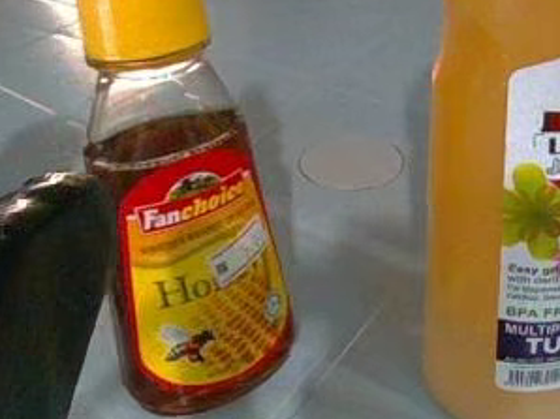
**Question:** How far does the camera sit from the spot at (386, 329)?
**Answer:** 27.2 centimeters

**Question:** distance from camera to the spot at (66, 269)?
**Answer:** 8.4 centimeters

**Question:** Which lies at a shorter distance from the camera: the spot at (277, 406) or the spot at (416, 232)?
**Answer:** the spot at (277, 406)

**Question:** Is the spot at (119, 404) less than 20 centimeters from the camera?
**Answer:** no

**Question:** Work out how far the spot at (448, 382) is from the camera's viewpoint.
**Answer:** 22.9 centimeters

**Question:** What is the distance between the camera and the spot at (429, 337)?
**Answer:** 23.3 centimeters

